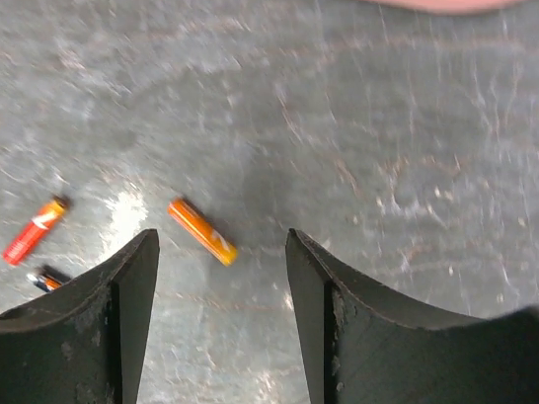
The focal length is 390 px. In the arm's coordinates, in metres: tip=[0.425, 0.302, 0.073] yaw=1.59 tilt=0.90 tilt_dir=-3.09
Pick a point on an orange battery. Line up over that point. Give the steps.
Orange battery: at (181, 210)
Going straight down, the gripper lands at: (225, 226)
Gap right in the image ≈ -0.023 m
Gap up in the image ≈ 0.009 m
Image right, in the arm's axes = (cos(yaw), sin(yaw)) = (cos(1.59), sin(1.59)) = (-0.019, 1.000)
Image up, in the arm's axes = (-sin(yaw), cos(yaw)) = (-1.000, -0.019)
Move = gap right × image right + gap up × image up = -0.023 × (-0.019, 1.000) + 0.009 × (-1.000, -0.019) = (-0.009, -0.023) m
Goal = tip + move = (0.425, 0.302) + (-0.009, -0.023) = (0.416, 0.279) m
Length of the move = √((-0.009)² + (-0.023)²) = 0.025 m
Already lined up (within 0.02 m)? 0.025 ≥ 0.02, so no
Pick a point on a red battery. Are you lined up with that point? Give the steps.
Red battery: at (53, 210)
Going straight down, the gripper lands at: (225, 226)
Gap right in the image ≈ -0.089 m
Gap up in the image ≈ 0.010 m
Image right, in the arm's axes = (cos(yaw), sin(yaw)) = (cos(1.59), sin(1.59)) = (-0.019, 1.000)
Image up, in the arm's axes = (-sin(yaw), cos(yaw)) = (-1.000, -0.019)
Move = gap right × image right + gap up × image up = -0.089 × (-0.019, 1.000) + 0.010 × (-1.000, -0.019) = (-0.008, -0.089) m
Goal = tip + move = (0.425, 0.302) + (-0.008, -0.089) = (0.417, 0.213) m
Length of the move = √((-0.008)² + (-0.089)²) = 0.089 m
Lined up (within 0.02 m)? 0.089 ≥ 0.02, so no
